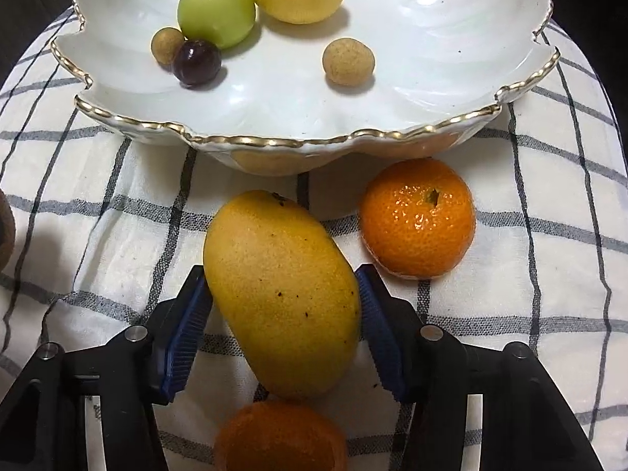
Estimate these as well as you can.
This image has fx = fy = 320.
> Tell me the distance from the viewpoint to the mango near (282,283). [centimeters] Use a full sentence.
Seen from the camera, the mango near (282,283) lies at a depth of 9.7 cm.
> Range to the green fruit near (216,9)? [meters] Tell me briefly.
The green fruit near (216,9) sits 0.158 m from the camera.
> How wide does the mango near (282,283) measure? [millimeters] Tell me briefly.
The mango near (282,283) is approximately 46 mm in width.
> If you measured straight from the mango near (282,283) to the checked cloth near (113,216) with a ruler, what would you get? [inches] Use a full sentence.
The Euclidean distance from the mango near (282,283) to the checked cloth near (113,216) measures 4.1 in.
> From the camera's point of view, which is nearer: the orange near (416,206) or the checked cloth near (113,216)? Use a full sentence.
Comparing the orange near (416,206) with the checked cloth near (113,216), the nearer to the camera is the orange.
